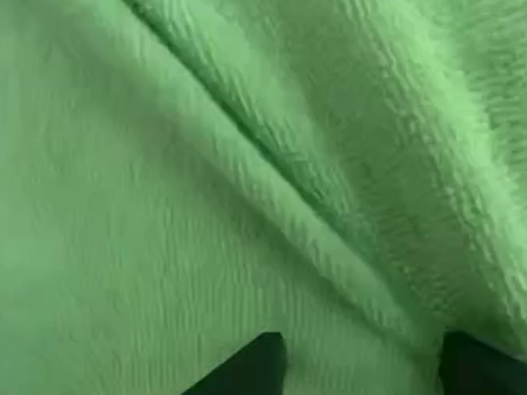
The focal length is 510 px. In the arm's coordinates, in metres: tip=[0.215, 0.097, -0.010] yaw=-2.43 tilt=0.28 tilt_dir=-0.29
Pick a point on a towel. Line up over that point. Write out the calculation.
Towel: pixel (370, 308)
Spot straight below the gripper: (379, 357)
Gap right in the picture ≈ -0.002 m
Gap up in the picture ≈ 0.012 m
Picture right, in the arm's axes = (cos(yaw), sin(yaw)) = (cos(-2.43), sin(-2.43)) = (-0.757, -0.653)
Picture up, in the arm's axes = (-sin(yaw), cos(yaw)) = (0.653, -0.757)
Move = gap right × picture right + gap up × picture up = -0.002 × (-0.757, -0.653) + 0.012 × (0.653, -0.757) = (0.009, -0.008) m
New position = tip + move = (0.215, 0.097) + (0.009, -0.008) = (0.224, 0.089) m
Distance to move = √(0.009² + (-0.008)²) = 0.012 m
Lined up before moving (within 0.02 m)? 0.012 < 0.02, so yes
